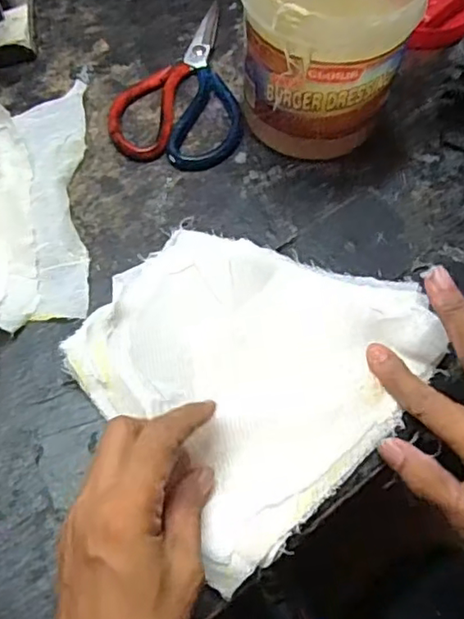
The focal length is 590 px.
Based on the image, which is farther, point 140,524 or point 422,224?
point 422,224

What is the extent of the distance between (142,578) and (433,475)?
0.16 meters

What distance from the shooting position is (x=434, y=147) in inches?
17.99

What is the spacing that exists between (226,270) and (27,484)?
16.8cm

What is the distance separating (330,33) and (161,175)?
162 millimetres

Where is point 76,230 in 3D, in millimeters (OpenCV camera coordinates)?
(-110, -56, 412)

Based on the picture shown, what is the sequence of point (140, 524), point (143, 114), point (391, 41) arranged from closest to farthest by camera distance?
point (140, 524) → point (391, 41) → point (143, 114)

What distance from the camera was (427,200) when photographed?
0.43 meters

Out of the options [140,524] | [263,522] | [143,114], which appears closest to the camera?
[140,524]

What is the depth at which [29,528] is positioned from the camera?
0.33 metres

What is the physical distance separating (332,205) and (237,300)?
0.391ft

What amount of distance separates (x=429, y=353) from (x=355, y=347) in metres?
0.04

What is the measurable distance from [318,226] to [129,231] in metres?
0.14

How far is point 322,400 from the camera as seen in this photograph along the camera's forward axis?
358 mm

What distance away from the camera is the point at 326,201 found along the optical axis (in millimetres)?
434

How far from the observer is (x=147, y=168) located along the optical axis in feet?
1.46

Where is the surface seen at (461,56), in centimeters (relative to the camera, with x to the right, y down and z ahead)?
(16.1, -17.8, 40.8)

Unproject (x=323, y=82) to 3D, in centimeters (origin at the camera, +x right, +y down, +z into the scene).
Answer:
(5.9, -14.7, 37.3)

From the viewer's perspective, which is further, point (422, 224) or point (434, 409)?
point (422, 224)

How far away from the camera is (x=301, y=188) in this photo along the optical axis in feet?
1.44

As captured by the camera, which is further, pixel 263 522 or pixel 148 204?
pixel 148 204

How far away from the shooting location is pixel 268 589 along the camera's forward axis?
3.139 feet

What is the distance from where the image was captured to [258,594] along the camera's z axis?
0.92 metres
